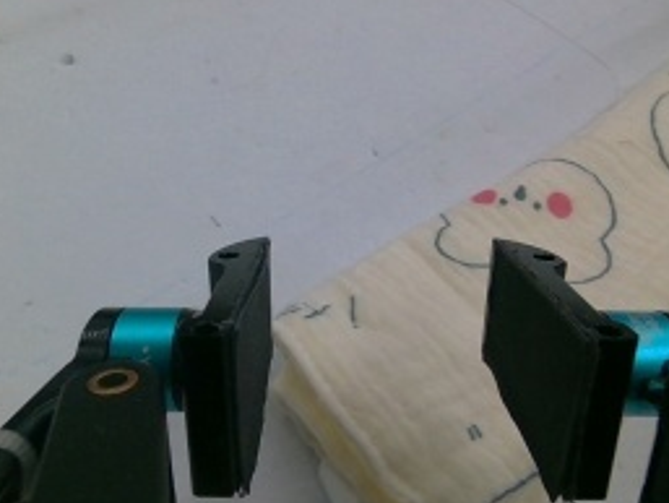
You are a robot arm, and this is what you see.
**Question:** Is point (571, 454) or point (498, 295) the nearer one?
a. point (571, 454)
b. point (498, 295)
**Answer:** a

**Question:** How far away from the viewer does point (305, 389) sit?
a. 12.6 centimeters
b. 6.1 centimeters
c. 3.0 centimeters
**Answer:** a

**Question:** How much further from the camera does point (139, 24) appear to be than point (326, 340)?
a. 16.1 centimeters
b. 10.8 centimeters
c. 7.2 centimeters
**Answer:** b

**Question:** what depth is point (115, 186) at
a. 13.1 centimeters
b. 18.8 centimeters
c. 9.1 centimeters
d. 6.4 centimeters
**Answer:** b

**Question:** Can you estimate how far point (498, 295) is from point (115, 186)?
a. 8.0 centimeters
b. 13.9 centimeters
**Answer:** b

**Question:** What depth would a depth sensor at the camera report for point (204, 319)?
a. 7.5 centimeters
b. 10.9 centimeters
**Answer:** a

